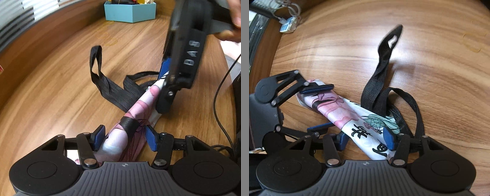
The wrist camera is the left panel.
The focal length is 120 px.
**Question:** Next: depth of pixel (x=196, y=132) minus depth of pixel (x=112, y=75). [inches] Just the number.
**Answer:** -4.1

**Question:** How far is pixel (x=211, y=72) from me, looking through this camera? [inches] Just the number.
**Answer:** 11.5

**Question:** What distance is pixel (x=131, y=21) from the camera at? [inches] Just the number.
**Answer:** 18.9

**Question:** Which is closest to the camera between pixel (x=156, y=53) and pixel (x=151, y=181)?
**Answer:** pixel (x=151, y=181)

